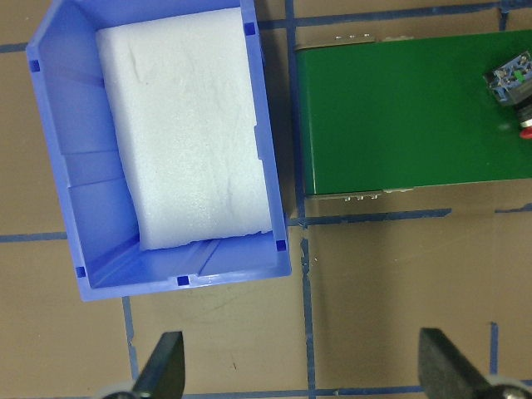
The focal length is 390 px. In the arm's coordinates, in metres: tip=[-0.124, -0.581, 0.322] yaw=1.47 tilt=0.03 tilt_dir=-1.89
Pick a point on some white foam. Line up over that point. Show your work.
White foam: pixel (176, 72)
Spot straight below the gripper: (289, 233)
Offset right in the image ≈ -0.124 m
Offset up in the image ≈ 0.175 m
Image right, in the arm's axes = (cos(yaw), sin(yaw)) = (cos(1.47), sin(1.47)) = (0.101, 0.995)
Image up, in the arm's axes = (-sin(yaw), cos(yaw)) = (-0.995, 0.101)
Move = offset right × image right + offset up × image up = -0.124 × (0.101, 0.995) + 0.175 × (-0.995, 0.101) = (-0.187, -0.106) m
New position = tip + move = (-0.124, -0.581) + (-0.187, -0.106) = (-0.311, -0.687) m
Distance to move = √((-0.187)² + (-0.106)²) = 0.215 m
Already lined up (within 0.02 m)? 0.215 ≥ 0.02, so no
